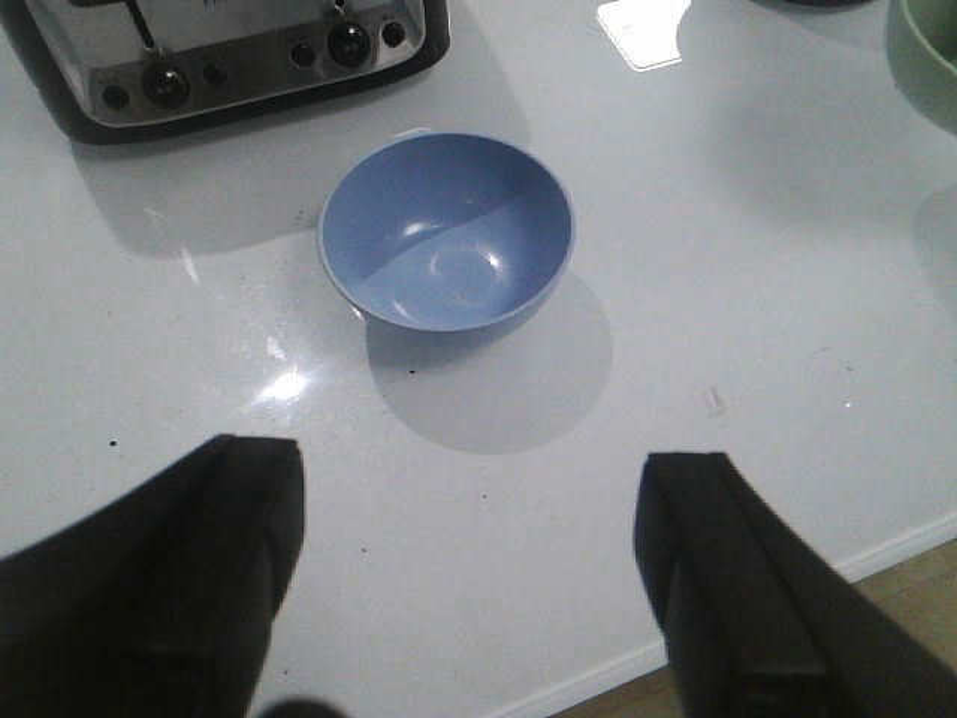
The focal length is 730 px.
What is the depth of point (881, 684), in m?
0.07
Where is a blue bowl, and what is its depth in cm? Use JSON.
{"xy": [447, 232], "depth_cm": 43.8}
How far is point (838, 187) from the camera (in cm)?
46.4
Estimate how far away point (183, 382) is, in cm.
39.6
